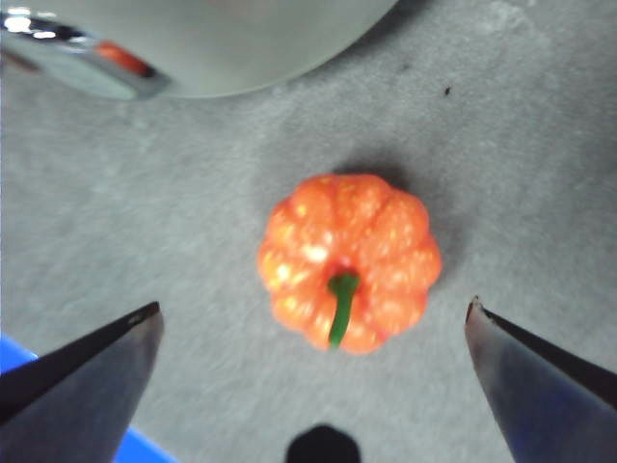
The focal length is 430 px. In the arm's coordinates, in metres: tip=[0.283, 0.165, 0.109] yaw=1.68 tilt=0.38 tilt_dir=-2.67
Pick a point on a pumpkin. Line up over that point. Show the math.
Pumpkin: pixel (349, 263)
Where the gripper would land: (331, 290)
Error right in the picture ≈ 0.007 m
Error up in the picture ≈ 0.011 m
Picture right, in the arm's axes = (cos(yaw), sin(yaw)) = (cos(1.68), sin(1.68)) = (-0.109, 0.994)
Picture up, in the arm's axes = (-sin(yaw), cos(yaw)) = (-0.994, -0.109)
Move = error right × picture right + error up × picture up = 0.007 × (-0.109, 0.994) + 0.011 × (-0.994, -0.109) = (-0.012, 0.006) m
Goal = tip + move = (0.283, 0.165) + (-0.012, 0.006) = (0.271, 0.171) m
Distance to move = √((-0.012)² + 0.006²) = 0.013 m
Lined up already (within 0.02 m)? 0.013 < 0.02, so yes
